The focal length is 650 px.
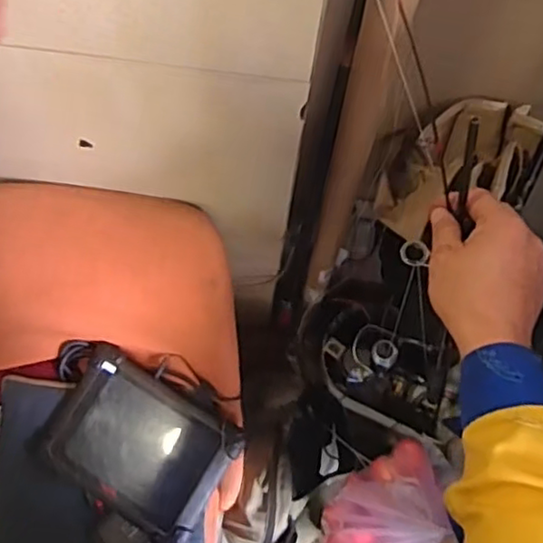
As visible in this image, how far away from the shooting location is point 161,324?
3.442 feet

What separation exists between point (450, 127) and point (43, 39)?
53.5 centimetres

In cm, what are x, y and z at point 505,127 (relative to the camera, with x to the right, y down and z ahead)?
(31.1, -19.2, 86.2)

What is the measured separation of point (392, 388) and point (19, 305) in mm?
756

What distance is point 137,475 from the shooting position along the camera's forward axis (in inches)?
42.57

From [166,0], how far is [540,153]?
50.8 centimetres

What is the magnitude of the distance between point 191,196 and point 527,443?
60.4 centimetres

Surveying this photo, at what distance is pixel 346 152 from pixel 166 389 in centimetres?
50.9

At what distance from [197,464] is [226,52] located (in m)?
0.701

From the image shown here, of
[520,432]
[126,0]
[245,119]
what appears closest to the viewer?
[520,432]

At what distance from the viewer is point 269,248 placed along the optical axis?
1041 millimetres

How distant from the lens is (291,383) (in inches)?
51.56

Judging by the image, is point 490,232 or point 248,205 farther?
point 248,205

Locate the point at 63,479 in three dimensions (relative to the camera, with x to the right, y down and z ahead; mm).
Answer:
(-348, 347, 1085)

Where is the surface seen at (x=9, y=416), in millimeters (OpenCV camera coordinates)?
(-447, 247, 1105)

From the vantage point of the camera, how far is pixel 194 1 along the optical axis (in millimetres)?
537

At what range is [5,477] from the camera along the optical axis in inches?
43.00

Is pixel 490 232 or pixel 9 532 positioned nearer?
pixel 490 232

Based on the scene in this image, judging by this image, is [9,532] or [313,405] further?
[313,405]

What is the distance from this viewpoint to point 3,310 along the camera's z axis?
104.9 centimetres

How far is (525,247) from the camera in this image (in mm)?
489

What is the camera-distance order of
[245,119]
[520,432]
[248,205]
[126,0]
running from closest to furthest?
[520,432] < [126,0] < [245,119] < [248,205]

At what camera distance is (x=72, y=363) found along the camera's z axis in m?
1.136
